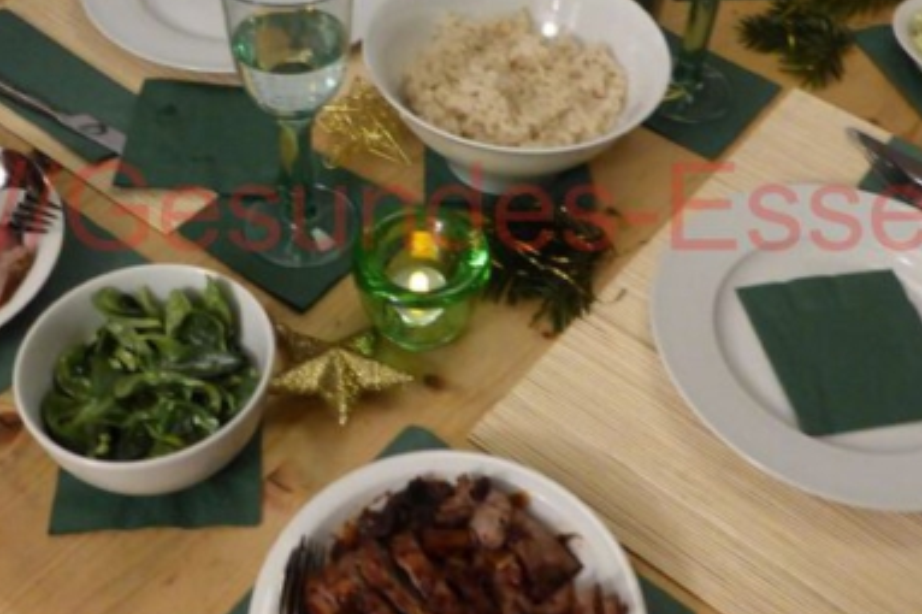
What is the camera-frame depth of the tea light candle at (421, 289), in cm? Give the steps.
Opposite edges: (421, 207), (421, 353)
Physical size parallel to the image plane ≈ 9.5 cm
Size in pixels = 353 - 207 = 146 px
Focal length ≈ 1160 px
Distance from the camera = focal length · physical size / size in pixels = 1160 · 9.5 / 146 = 75.5 cm
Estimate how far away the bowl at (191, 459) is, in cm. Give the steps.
Opposite edges: (11, 376), (274, 376)
Physical size parallel to the image plane ≈ 15.8 cm
Size in pixels = 274 - 11 = 263 px
Distance from the camera = focal length · physical size / size in pixels = 1160 · 15.8 / 263 = 69.7 cm
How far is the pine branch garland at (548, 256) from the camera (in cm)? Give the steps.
Opposite edges: (549, 198), (550, 335)
Physical size parallel to the image plane ≈ 9.4 cm
Size in pixels = √((550 - 549)² + (335 - 198)²) = 137 px
Distance from the camera = focal length · physical size / size in pixels = 1160 · 9.4 / 137 = 79.6 cm
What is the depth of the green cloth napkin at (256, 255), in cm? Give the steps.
Opposite edges: (216, 195), (341, 281)
Physical size parallel to the image plane ≈ 10.8 cm
Size in pixels = √((341 - 216)² + (281 - 195)²) = 152 px
Distance from the camera = focal length · physical size / size in pixels = 1160 · 10.8 / 152 = 82.4 cm
